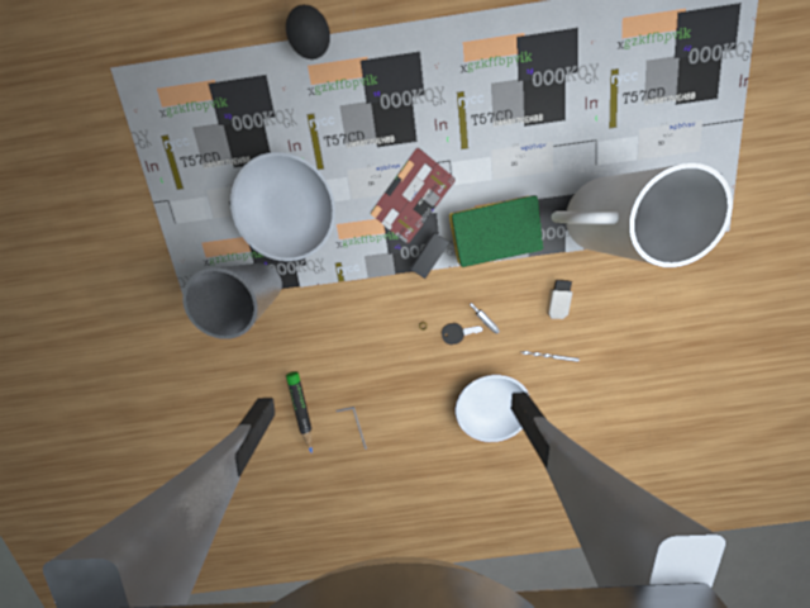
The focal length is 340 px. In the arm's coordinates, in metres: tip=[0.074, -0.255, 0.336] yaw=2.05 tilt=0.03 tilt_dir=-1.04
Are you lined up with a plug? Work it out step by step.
Plug: at (486, 319)
Going straight down, the gripper lands at: (399, 280)
Gap right in the picture: about 0.102 m
Gap up in the picture: about -0.045 m
Picture right, in the arm's axes = (cos(yaw), sin(yaw)) = (cos(2.05), sin(2.05)) = (-0.461, 0.887)
Picture up, in the arm's axes = (-sin(yaw), cos(yaw)) = (-0.887, -0.461)
Move = gap right * picture right + gap up * picture up = 0.102 * (-0.461, 0.887) + (-0.045) * (-0.887, -0.461) = (-0.007, 0.111) m
Target = tip + move = (0.074, -0.255) + (-0.007, 0.111) = (0.067, -0.144) m
Distance to move = sqrt((-0.007)^2 + 0.111^2) = 0.111 m
Lined up (within 0.02 m)? 0.111 >= 0.02, so no
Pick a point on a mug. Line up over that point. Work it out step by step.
Mug: at (661, 218)
Going straight down, the gripper lands at: (399, 280)
Gap right in the picture: about 0.260 m
Gap up in the picture: about 0.072 m
Picture right, in the arm's axes = (cos(yaw), sin(yaw)) = (cos(2.05), sin(2.05)) = (-0.461, 0.887)
Picture up, in the arm's axes = (-sin(yaw), cos(yaw)) = (-0.887, -0.461)
Move = gap right * picture right + gap up * picture up = 0.260 * (-0.461, 0.887) + 0.072 * (-0.887, -0.461) = (-0.184, 0.197) m
Target = tip + move = (0.074, -0.255) + (-0.184, 0.197) = (-0.110, -0.058) m
Distance to move = sqrt((-0.184)^2 + 0.197^2) = 0.270 m
Lined up before moving (within 0.02 m)? 0.270 >= 0.02, so no
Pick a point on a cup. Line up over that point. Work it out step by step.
Cup: at (229, 298)
Going straight down, the gripper lands at: (399, 280)
Gap right in the picture: about -0.182 m
Gap up in the picture: about -0.012 m
Picture right, in the arm's axes = (cos(yaw), sin(yaw)) = (cos(2.05), sin(2.05)) = (-0.461, 0.887)
Picture up, in the arm's axes = (-sin(yaw), cos(yaw)) = (-0.887, -0.461)
Move = gap right * picture right + gap up * picture up = -0.182 * (-0.461, 0.887) + (-0.012) * (-0.887, -0.461) = (0.095, -0.156) m
Target = tip + move = (0.074, -0.255) + (0.095, -0.156) = (0.169, -0.411) m
Distance to move = sqrt(0.095^2 + (-0.156)^2) = 0.183 m
Lined up before moving (within 0.02 m)? 0.183 >= 0.02, so no
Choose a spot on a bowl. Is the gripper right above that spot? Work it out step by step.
Bowl: at (282, 207)
Going straight down, the gripper lands at: (399, 280)
Gap right in the picture: about -0.126 m
Gap up in the picture: about 0.082 m
Picture right, in the arm's axes = (cos(yaw), sin(yaw)) = (cos(2.05), sin(2.05)) = (-0.461, 0.887)
Picture up, in the arm's axes = (-sin(yaw), cos(yaw)) = (-0.887, -0.461)
Move = gap right * picture right + gap up * picture up = -0.126 * (-0.461, 0.887) + 0.082 * (-0.887, -0.461) = (-0.015, -0.150) m
Target = tip + move = (0.074, -0.255) + (-0.015, -0.150) = (0.059, -0.405) m
Distance to move = sqrt((-0.015)^2 + (-0.150)^2) = 0.151 m
Lined up (within 0.02 m)? 0.151 >= 0.02, so no
